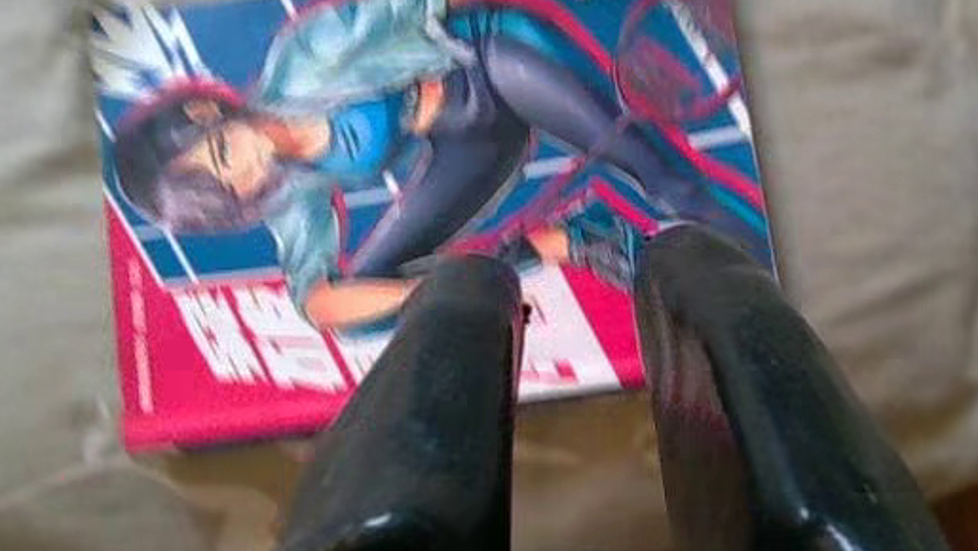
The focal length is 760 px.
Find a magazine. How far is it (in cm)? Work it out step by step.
Location: (523, 101)
Endpoints: (108, 228), (753, 132)
Size in the image = √((753 - 108)² + (228 - 132)²) = 652 px
Real size ≈ 20.6 cm
Depth = focal length · real size / size in the image = 760 · 20.6 / 652 = 24.0 cm
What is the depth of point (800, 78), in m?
0.235
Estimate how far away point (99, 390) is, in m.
0.240
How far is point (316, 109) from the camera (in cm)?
23.9
